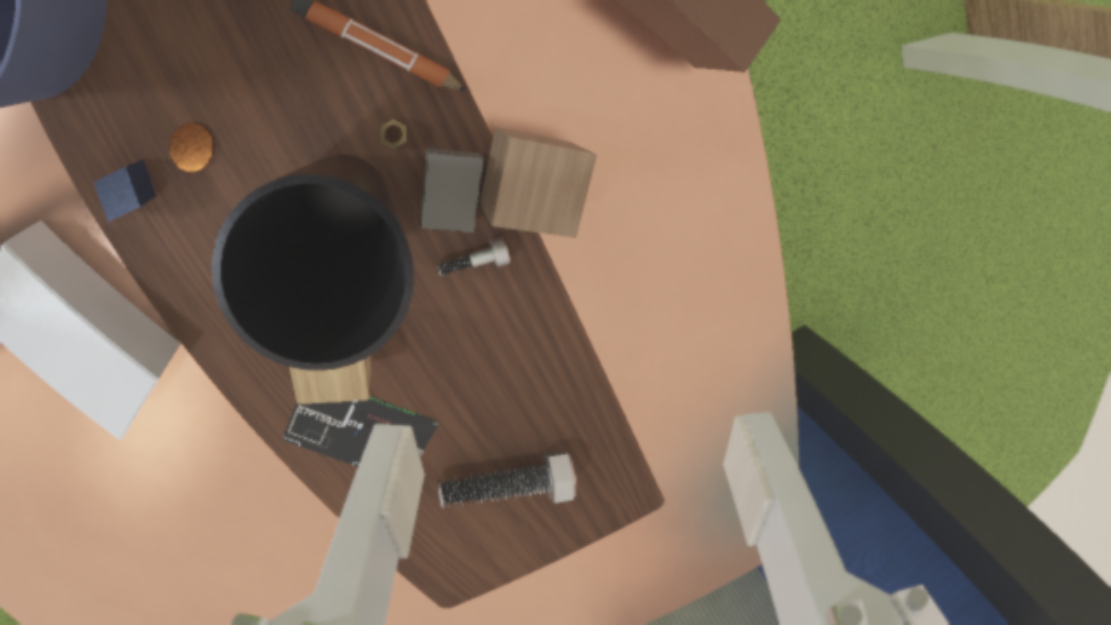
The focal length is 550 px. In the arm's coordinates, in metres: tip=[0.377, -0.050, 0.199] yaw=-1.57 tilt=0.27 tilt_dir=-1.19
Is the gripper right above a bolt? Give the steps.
Bolt: pixel (479, 257)
Spot straight below the gripper: (475, 232)
Gap right in the picture ≈ 0.000 m
Gap up in the picture ≈ -0.010 m
Picture right, in the arm's axes = (cos(yaw), sin(yaw)) = (cos(-1.57), sin(-1.57)) = (0.001, -1.000)
Picture up, in the arm's axes = (-sin(yaw), cos(yaw)) = (1.000, 0.001)
Move = gap right * picture right + gap up * picture up = 0.000 * (0.001, -1.000) + (-0.010) * (1.000, 0.001) = (-0.010, 0.000) m
Goal = tip + move = (0.377, -0.050) + (-0.010, 0.000) = (0.367, -0.050) m
Length of the move = sqrt((-0.010)^2 + 0.000^2) = 0.010 m
Lined up (within 0.02 m)? 0.010 < 0.02, so yes
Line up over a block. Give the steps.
Block: pixel (450, 190)
Spot straight below the gripper: (475, 232)
Gap right in the picture ≈ -0.012 m
Gap up in the picture ≈ 0.029 m
Picture right, in the arm's axes = (cos(yaw), sin(yaw)) = (cos(-1.57), sin(-1.57)) = (0.001, -1.000)
Picture up, in the arm's axes = (-sin(yaw), cos(yaw)) = (1.000, 0.001)
Move = gap right * picture right + gap up * picture up = -0.012 * (0.001, -1.000) + 0.029 * (1.000, 0.001) = (0.029, 0.012) m
Goal = tip + move = (0.377, -0.050) + (0.029, 0.012) = (0.406, -0.038) m
Length of the move = sqrt(0.029^2 + 0.012^2) = 0.031 m
Lined up before the move (within 0.02 m)? 0.031 >= 0.02, so no
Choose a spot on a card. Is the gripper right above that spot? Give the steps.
Card: pixel (351, 426)
Spot straight below the gripper: (475, 232)
Gap right in the picture ≈ -0.087 m
Gap up in the picture ≈ -0.110 m
Picture right, in the arm's axes = (cos(yaw), sin(yaw)) = (cos(-1.57), sin(-1.57)) = (0.001, -1.000)
Picture up, in the arm's axes = (-sin(yaw), cos(yaw)) = (1.000, 0.001)
Move = gap right * picture right + gap up * picture up = -0.087 * (0.001, -1.000) + (-0.110) * (1.000, 0.001) = (-0.110, 0.087) m
Goal = tip + move = (0.377, -0.050) + (-0.110, 0.087) = (0.267, 0.037) m
Length of the move = sqrt((-0.110)^2 + 0.087^2) = 0.140 m
Lined up (within 0.02 m)? 0.140 >= 0.02, so no
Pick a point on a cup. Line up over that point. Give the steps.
Cup: pixel (315, 266)
Spot straight below the gripper: (475, 232)
Gap right in the picture ≈ -0.080 m
Gap up in the picture ≈ 0.005 m (as if seen from straight overhead; perspective puts the point's pixel below the landing spot)
Picture right, in the arm's axes = (cos(yaw), sin(yaw)) = (cos(-1.57), sin(-1.57)) = (0.001, -1.000)
Picture up, in the arm's axes = (-sin(yaw), cos(yaw)) = (1.000, 0.001)
Move = gap right * picture right + gap up * picture up = -0.080 * (0.001, -1.000) + 0.005 * (1.000, 0.001) = (0.005, 0.080) m
Goal = tip + move = (0.377, -0.050) + (0.005, 0.080) = (0.382, 0.030) m
Length of the move = sqrt(0.005^2 + 0.080^2) = 0.080 m
Lined up before the move (within 0.02 m)? 0.080 >= 0.02, so no
